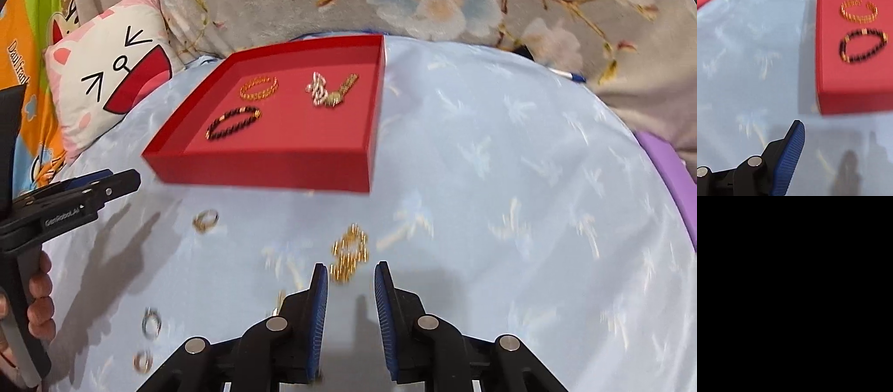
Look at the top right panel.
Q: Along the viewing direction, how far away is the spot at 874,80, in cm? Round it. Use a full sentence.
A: The spot at 874,80 has a depth from the camera of 21 cm.
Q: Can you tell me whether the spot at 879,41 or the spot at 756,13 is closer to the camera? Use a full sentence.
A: In this photo, of the spot at 879,41 and the spot at 756,13, the one closer to the camera is the spot at 879,41.
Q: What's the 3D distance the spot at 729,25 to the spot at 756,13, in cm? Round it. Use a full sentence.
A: Measured in 3D, the distance from the spot at 729,25 to the spot at 756,13 is 5 cm.
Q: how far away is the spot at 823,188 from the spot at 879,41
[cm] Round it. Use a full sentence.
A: A straight line from the spot at 879,41 to the spot at 823,188 would be 20 cm long.
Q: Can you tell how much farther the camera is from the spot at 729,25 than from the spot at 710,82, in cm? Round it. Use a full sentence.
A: Measured from the camera, the spot at 729,25 sits behind the spot at 710,82 by 7 cm.
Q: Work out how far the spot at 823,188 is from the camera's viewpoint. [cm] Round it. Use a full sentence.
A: From where the picture was taken, the spot at 823,188 is about 15 cm away.
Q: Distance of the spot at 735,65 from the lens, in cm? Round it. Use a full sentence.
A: The spot at 735,65 sits 26 cm from the camera.
